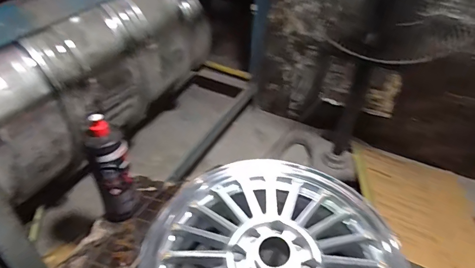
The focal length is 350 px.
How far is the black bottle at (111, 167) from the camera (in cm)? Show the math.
Endpoints: (96, 112), (127, 219)
Actual span ≈ 23.8 cm
Span in the image = sqrt((127 - 96)^2 + (219 - 112)^2) = 111 px
Depth = focal length * actual span / span in the image = 350 * 23.8 / 111 = 75.0 cm
